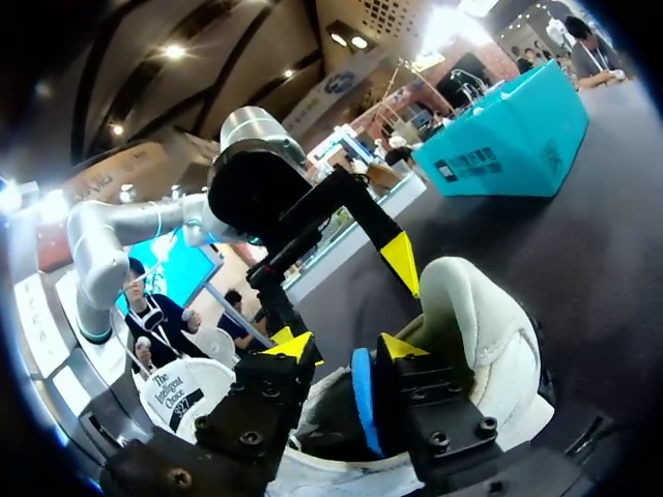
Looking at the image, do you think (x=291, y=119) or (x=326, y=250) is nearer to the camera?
(x=326, y=250)

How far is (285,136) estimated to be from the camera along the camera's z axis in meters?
0.215

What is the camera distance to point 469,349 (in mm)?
60

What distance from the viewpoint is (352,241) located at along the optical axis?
1.246m

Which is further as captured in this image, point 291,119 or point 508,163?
point 291,119

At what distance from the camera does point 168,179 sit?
10.482 ft

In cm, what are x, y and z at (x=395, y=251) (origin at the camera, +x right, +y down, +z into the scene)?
(3.0, -0.2, 13.3)

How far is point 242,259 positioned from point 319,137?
13.564 feet

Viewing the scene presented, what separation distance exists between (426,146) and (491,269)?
12.48 inches

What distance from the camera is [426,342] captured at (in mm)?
100

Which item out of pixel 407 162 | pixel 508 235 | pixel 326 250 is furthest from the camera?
pixel 407 162

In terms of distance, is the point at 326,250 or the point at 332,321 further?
the point at 326,250

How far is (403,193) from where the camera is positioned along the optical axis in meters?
1.206

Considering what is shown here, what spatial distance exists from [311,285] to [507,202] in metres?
1.170

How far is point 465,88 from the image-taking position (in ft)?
12.760

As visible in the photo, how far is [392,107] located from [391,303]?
6.737 metres

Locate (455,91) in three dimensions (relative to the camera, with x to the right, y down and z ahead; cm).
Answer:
(295.2, -443.3, 413.5)

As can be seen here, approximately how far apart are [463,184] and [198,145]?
5.948 m

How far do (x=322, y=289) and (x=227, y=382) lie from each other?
2.095 feet

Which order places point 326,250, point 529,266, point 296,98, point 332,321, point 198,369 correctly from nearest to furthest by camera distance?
point 198,369 → point 529,266 → point 332,321 → point 326,250 → point 296,98

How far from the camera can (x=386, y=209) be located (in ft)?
4.011

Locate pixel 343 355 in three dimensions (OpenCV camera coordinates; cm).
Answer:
(-0.5, 15.4, 30.8)

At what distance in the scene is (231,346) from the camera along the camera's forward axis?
1.385 meters
